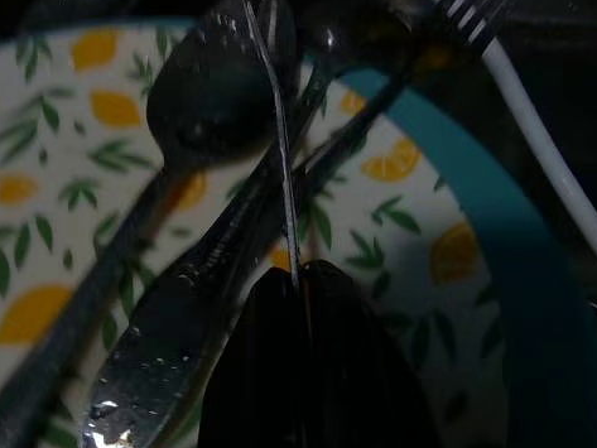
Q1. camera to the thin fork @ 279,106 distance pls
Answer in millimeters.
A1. about 148 mm

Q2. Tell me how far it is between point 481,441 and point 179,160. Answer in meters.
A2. about 0.103 m

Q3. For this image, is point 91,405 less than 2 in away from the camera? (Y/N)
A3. N

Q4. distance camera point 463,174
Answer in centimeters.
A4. about 14.6 cm

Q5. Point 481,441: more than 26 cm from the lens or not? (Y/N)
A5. N

